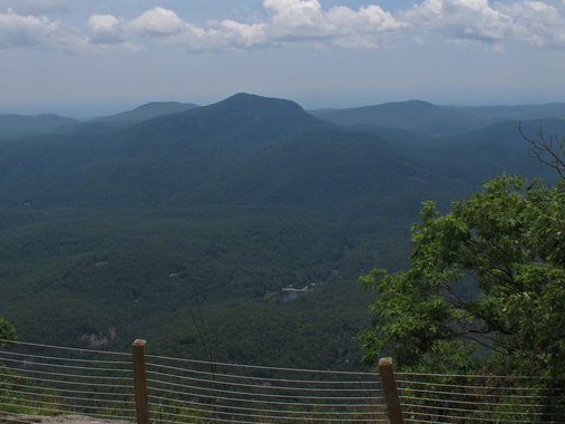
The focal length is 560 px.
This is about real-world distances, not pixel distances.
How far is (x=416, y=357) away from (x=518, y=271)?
2927mm

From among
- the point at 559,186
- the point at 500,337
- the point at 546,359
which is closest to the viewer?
the point at 546,359

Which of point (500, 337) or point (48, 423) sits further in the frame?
point (500, 337)

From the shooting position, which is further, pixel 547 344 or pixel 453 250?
pixel 453 250

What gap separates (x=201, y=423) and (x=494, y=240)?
815 cm

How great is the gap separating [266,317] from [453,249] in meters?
63.0

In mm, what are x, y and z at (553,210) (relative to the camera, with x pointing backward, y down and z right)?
(-8180, -38, 3802)

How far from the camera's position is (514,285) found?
12.4m

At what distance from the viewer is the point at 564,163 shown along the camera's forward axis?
34.5 ft

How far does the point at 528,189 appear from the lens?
13.4 m

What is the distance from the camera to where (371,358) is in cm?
1375

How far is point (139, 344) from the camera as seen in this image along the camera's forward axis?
6.87 metres

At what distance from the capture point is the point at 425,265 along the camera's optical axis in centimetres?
1381

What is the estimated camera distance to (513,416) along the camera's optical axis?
727 cm

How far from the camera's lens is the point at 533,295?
29.5 ft

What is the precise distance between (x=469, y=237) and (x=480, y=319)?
2128mm

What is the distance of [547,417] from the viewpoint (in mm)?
7314

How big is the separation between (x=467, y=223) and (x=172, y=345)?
50.7 m

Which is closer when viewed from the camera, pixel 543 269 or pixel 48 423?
pixel 48 423

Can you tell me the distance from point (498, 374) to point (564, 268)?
237 cm

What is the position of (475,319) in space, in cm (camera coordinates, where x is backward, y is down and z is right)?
(-1371, 250, 451)

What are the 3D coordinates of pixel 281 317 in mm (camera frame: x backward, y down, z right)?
(-75912, 13854, -246)

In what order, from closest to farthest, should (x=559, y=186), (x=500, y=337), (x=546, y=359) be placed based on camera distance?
(x=546, y=359) → (x=559, y=186) → (x=500, y=337)
